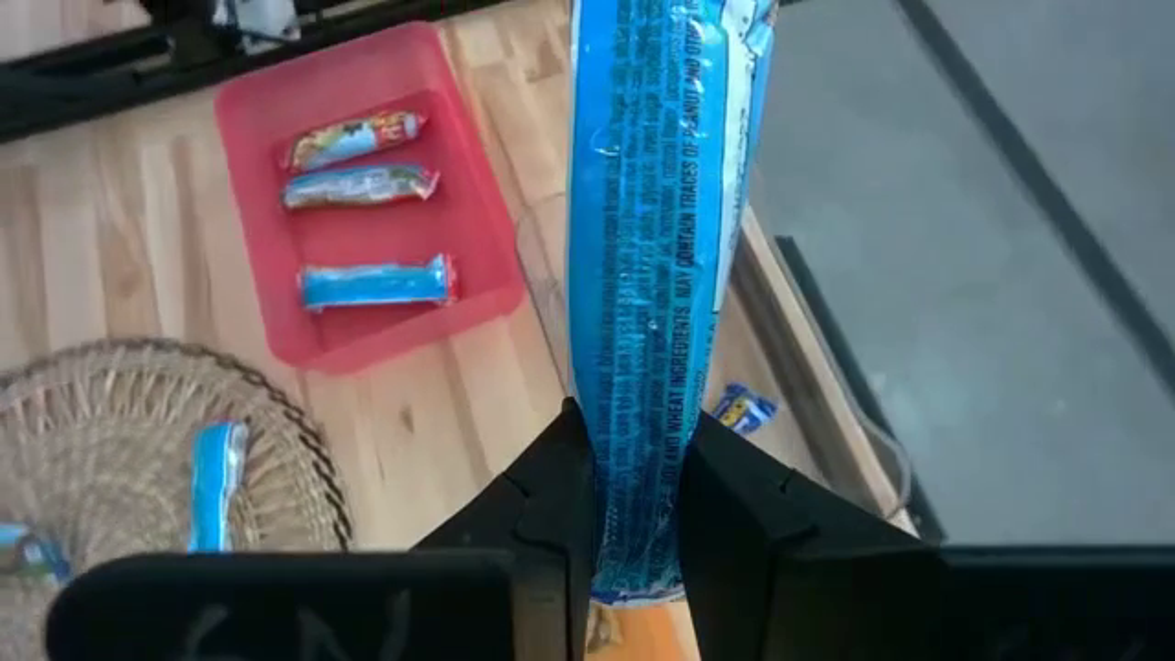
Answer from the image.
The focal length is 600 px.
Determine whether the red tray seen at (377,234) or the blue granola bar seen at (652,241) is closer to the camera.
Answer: The blue granola bar
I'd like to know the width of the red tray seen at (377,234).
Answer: Roughly 7.9 inches
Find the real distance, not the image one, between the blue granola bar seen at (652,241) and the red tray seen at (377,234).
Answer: Roughly 18.1 inches
